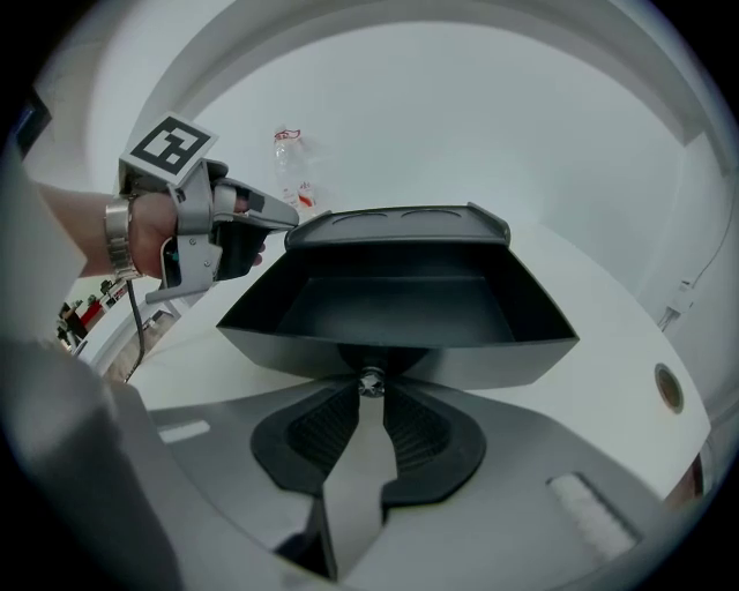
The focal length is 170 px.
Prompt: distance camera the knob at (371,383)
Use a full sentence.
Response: The knob at (371,383) is at a depth of 9.7 centimeters.

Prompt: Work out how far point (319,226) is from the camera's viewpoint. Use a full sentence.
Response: The estimated depth of point (319,226) from the camera is 21.6 centimeters.

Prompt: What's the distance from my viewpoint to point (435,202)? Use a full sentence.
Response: In camera coordinates, point (435,202) has a depth of 43.0 centimeters.

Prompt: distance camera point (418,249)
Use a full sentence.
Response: Relative to the camera, point (418,249) sits at a depth of 17.4 centimeters.

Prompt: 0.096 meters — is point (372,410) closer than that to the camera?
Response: Nope

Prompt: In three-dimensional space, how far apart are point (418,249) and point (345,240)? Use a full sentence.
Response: The segment joining point (418,249) and point (345,240) has a length of 7.6 centimeters.

